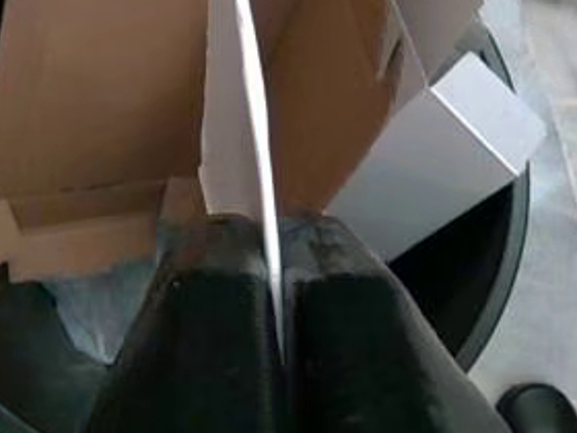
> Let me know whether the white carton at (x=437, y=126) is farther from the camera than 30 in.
No.
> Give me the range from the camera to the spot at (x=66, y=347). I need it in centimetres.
Approx. 54.4 cm.
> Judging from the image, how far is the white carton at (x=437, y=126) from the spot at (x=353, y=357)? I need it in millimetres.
Approx. 318 mm.
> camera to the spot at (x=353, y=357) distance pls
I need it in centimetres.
Approx. 6.5 cm.
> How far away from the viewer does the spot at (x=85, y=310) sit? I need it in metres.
Approx. 0.571 m.
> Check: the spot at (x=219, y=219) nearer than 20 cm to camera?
Yes.
